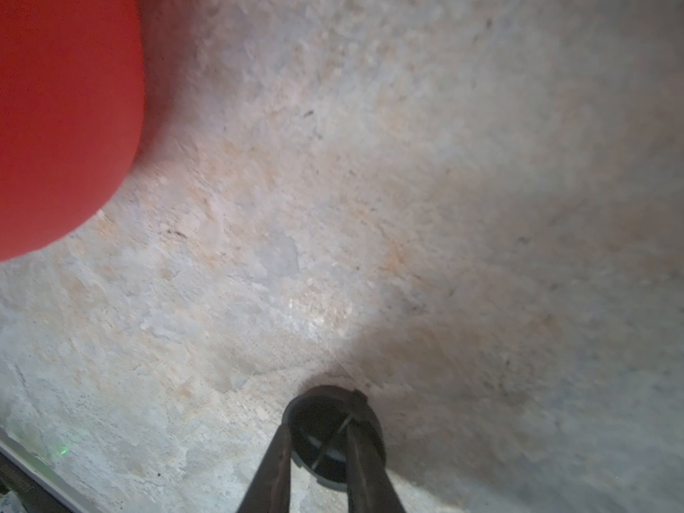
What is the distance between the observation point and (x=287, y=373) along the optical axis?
10.0cm

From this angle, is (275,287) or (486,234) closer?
(486,234)

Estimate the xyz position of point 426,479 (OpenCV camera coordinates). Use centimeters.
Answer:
(2.7, 6.7, 9.2)

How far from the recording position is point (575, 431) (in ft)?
0.25

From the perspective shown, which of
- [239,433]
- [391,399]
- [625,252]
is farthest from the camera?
[239,433]

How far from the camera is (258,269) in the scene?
9.4cm

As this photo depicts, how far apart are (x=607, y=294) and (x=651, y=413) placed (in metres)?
0.03

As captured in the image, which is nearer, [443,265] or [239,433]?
[443,265]

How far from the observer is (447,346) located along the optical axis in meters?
0.08

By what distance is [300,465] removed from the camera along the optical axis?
96 mm

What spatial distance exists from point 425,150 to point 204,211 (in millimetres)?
72

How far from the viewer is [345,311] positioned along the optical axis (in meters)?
0.09

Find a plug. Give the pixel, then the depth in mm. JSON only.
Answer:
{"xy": [322, 393], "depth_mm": 93}

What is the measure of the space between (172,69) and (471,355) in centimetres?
11.8

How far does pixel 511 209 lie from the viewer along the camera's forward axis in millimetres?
70

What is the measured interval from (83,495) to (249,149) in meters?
0.25

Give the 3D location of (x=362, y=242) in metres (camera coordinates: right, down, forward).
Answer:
(0.005, -0.003, 0.082)

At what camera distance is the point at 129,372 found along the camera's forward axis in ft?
0.42
